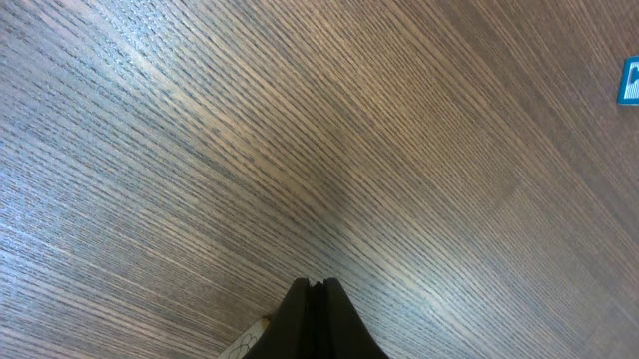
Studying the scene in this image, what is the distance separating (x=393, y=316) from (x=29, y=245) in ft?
0.580

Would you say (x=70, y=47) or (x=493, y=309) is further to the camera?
(x=493, y=309)

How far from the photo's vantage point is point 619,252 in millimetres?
247

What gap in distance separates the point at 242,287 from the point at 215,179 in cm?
5.4

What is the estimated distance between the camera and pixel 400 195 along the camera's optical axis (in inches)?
6.83

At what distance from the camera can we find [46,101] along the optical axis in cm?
11.7

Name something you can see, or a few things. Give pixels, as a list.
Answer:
- blue cube [629,83]

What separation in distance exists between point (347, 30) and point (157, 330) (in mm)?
162

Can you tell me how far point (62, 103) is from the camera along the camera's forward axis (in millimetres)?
119

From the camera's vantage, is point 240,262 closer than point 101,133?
No

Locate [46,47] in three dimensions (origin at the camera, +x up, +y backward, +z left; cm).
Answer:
(4.7, -11.4, 9.7)

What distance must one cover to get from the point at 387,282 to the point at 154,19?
16.7cm

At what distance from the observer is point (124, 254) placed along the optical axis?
0.444 ft

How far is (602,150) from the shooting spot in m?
0.218

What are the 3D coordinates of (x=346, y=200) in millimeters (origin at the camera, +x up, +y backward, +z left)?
(-10, -164, -13)

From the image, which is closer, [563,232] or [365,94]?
[365,94]

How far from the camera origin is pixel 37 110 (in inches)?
4.59

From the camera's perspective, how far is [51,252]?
0.416 feet
